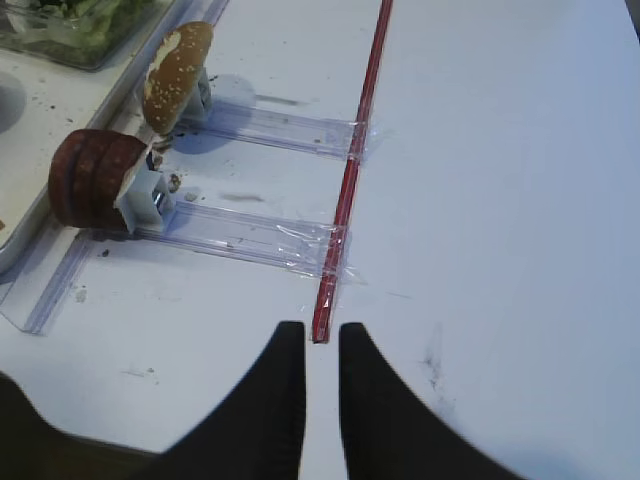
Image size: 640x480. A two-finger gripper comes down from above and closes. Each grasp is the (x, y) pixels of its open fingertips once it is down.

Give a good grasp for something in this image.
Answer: [[33, 214], [175, 164]]

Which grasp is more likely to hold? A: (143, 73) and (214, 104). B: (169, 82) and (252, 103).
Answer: A

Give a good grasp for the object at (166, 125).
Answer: [[143, 70], [224, 92]]

